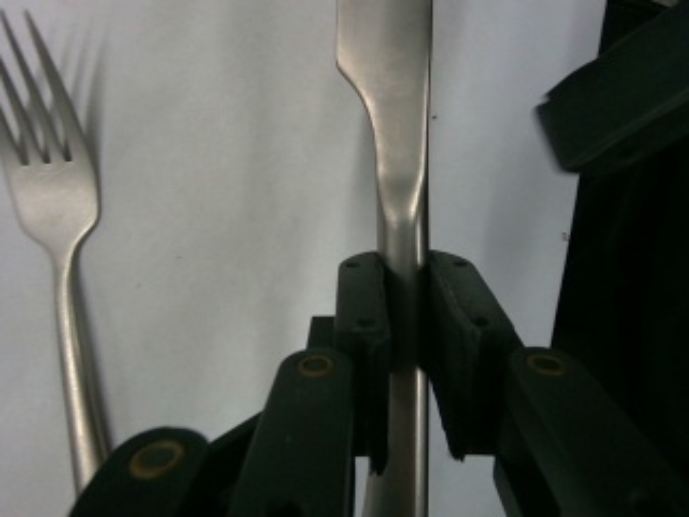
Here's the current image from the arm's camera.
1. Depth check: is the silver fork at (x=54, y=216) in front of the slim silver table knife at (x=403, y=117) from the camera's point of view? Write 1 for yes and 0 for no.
0
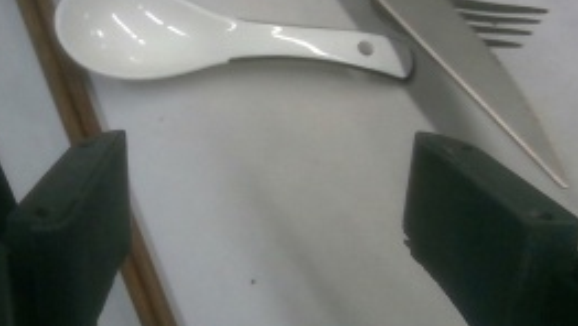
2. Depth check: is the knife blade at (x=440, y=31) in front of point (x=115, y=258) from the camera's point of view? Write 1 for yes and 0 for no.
0
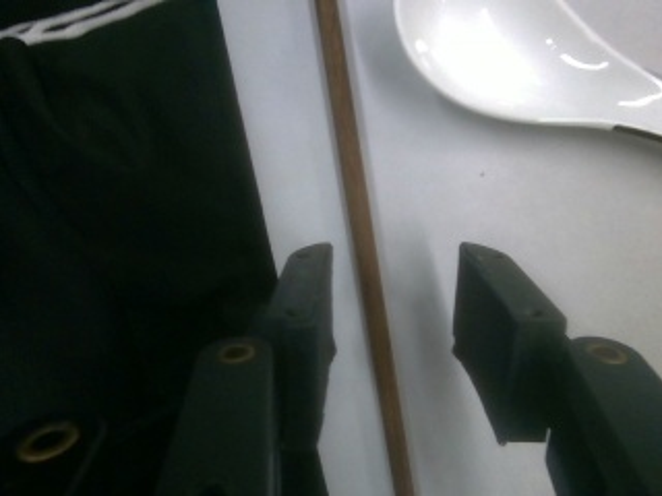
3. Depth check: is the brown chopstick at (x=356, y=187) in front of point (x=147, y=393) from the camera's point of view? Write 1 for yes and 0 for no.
1
